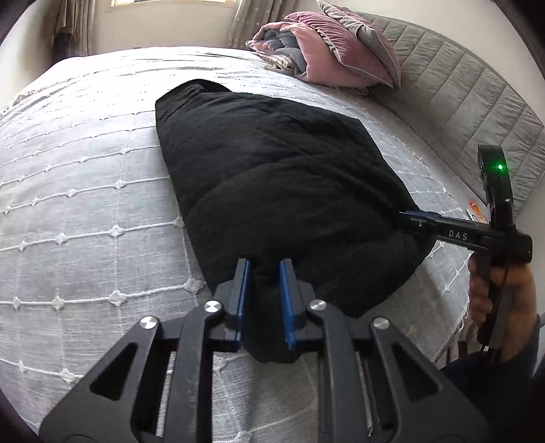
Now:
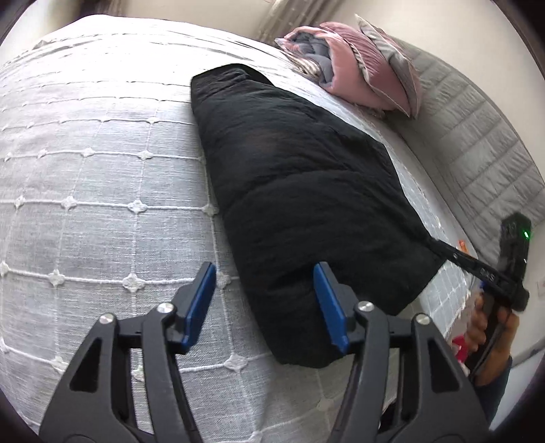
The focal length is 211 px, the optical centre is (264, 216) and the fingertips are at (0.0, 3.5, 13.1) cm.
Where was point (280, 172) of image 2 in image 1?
[227, 174]
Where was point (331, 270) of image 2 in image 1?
[293, 265]
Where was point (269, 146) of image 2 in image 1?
[217, 152]
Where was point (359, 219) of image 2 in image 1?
[314, 204]
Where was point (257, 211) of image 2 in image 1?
[206, 215]
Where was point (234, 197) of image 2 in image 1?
[189, 206]
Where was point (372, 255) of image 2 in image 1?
[329, 240]
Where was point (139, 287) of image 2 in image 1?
[123, 301]
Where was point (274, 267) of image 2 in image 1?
[223, 266]
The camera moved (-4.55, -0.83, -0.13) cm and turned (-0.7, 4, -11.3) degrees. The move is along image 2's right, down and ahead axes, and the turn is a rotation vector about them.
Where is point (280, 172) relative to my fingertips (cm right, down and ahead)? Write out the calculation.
Match in image 1: (227, 174)
Lens distortion: small
With the camera's turn undone = (227, 174) rotated by (0.7, -4, 11.3) degrees = (221, 163)
Disparity in x = 221 − 280 = -59 px
Pixels from centre = 221 − 264 = -43 px
Depth = (focal length × move right − pixels from centre × move ahead) / disparity = (211 × (-4.55) − (-43) × (-0.13)) / (-59) = (-960.05 − 5.59) / (-59) = -965.64 / (-59) = 16.4 cm
Right of the camera = (x − centre x) × depth / focal length = (280 − 264) × 16.4 / 211 = 1.2 cm
Down from the camera = (y − centre y) × depth / focal length = (172 − 216) × 16.4 / 211 = -3.4 cm
From the fingertips = (right, down, depth) − fingertips = (1.2, -3.4, 16.4) − (0.0, 3.5, 13.1) = (1.2, -6.9, 3.3) cm
If I closed now, would that point be between the fingertips? no
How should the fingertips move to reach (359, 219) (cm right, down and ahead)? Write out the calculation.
Match in image 1: (314, 204)
Lens distortion: too large to triangulate
Depth by eye ≈ 15.4 cm
Right of the camera ≈ 7.6 cm
Down from the camera ≈ 0.3 cm
From the fingertips = (right, down, depth) − fingertips = (7.6, 0.3, 15.4) − (0.0, 3.5, 13.1) = (7.6, -3.2, 2.3) cm
If I closed now, would that point be between the fingertips? no
